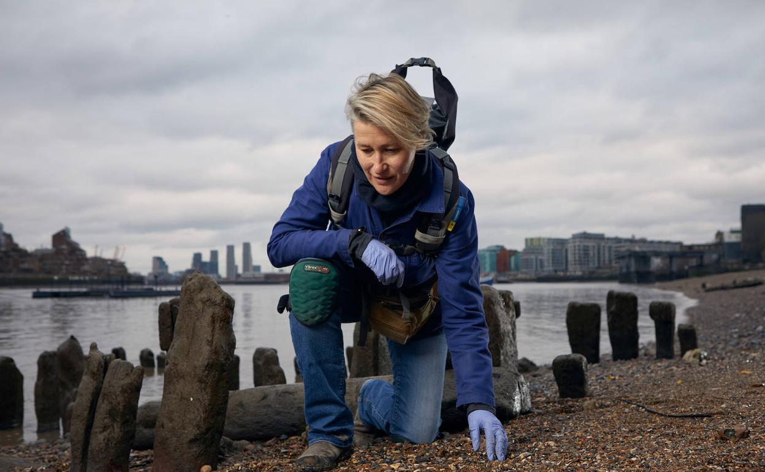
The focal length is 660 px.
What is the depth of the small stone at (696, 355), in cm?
832.8
